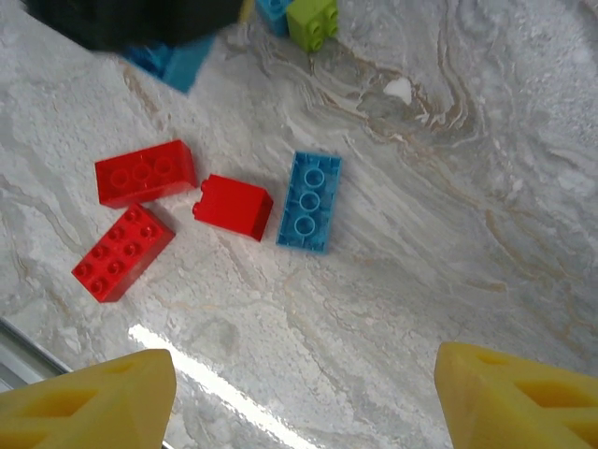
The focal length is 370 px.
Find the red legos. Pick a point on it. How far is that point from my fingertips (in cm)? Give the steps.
Where the fingertips would meet: pixel (304, 363), depth ~ 9.3 cm
Red legos: pixel (144, 174), depth ~ 25.0 cm
Ahead = object depth - fingertip depth = 25.0 - 9.3 = 15.7 cm
Right of the fingertips ~ -10.8 cm
Down from the fingertips ~ -7.0 cm
Straight-line distance = sqrt(ahead**2 + right**2 + down**2) = sqrt(15.7**2 + (-10.8)**2 + (-7.0)**2) = 20.3 cm
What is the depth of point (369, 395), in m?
0.23
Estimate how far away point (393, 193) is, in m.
0.25
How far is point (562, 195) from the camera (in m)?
0.24
